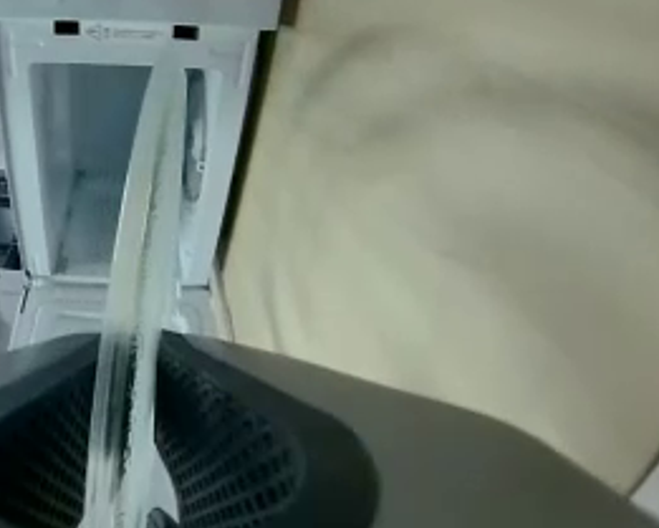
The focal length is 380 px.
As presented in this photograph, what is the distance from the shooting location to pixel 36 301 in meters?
0.368

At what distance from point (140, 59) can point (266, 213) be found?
18.5 centimetres

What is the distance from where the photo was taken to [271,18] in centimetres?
25.6

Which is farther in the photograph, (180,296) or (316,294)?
(180,296)

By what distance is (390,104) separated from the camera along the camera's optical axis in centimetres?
20.3

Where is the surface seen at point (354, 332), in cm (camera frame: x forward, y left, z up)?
(25.2, -1.6, -4.1)

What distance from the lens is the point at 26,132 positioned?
0.253 metres

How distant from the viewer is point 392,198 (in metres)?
0.212

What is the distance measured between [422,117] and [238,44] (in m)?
0.191

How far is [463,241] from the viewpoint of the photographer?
17.6 centimetres

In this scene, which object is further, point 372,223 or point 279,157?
point 279,157

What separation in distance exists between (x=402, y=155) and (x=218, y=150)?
221mm

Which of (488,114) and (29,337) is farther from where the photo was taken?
(29,337)

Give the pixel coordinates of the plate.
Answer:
(132, 264)

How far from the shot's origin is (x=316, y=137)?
0.892 ft

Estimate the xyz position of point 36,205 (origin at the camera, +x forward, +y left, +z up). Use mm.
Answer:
(311, 291, 45)

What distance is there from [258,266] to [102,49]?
0.840 feet

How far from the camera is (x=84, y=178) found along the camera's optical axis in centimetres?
53.0
